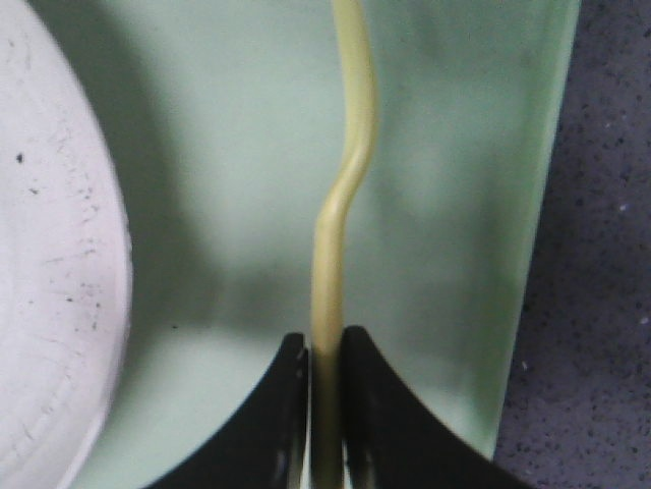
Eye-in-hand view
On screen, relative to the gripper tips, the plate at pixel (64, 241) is higher.
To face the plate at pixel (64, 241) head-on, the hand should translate 7.6 cm to the left and 1.8 cm up.
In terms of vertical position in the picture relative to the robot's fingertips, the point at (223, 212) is further up.
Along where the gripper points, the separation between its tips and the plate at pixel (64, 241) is 3.5 cm.
